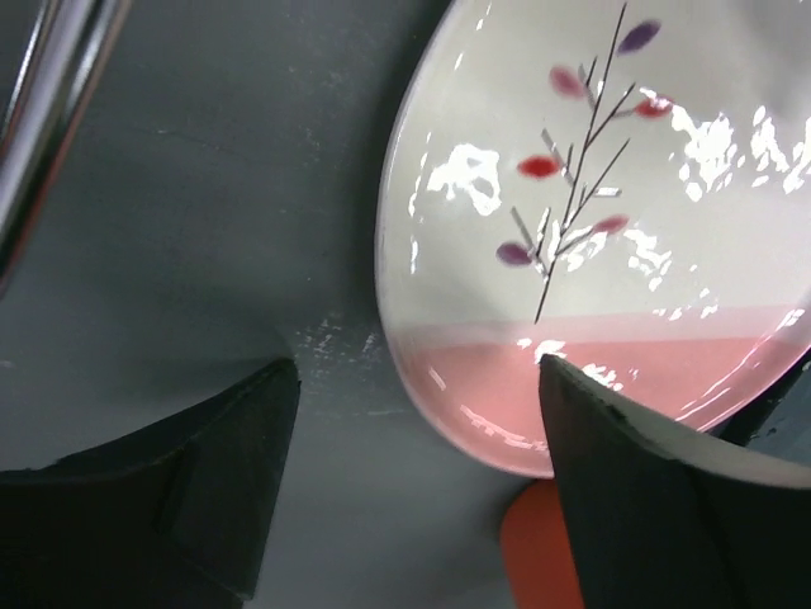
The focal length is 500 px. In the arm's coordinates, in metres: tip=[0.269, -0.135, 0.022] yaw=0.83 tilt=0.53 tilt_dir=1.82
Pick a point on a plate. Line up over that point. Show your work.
Plate: pixel (596, 203)
Going straight down, the gripper lands at: (412, 364)
Error right in the image ≈ 0.062 m
Error up in the image ≈ 0.043 m
Image right, in the arm's axes = (cos(yaw), sin(yaw)) = (cos(0.83), sin(0.83)) = (0.675, 0.738)
Image up, in the arm's axes = (-sin(yaw), cos(yaw)) = (-0.738, 0.675)
Move = error right · image right + error up · image up = 0.062 · (0.675, 0.738) + 0.043 · (-0.738, 0.675) = (0.010, 0.075) m
Goal = tip + move = (0.269, -0.135) + (0.010, 0.075) = (0.279, -0.060) m
Length of the move = √(0.010² + 0.075²) = 0.076 m
Already lined up (within 0.02 m)? 0.076 ≥ 0.02, so no
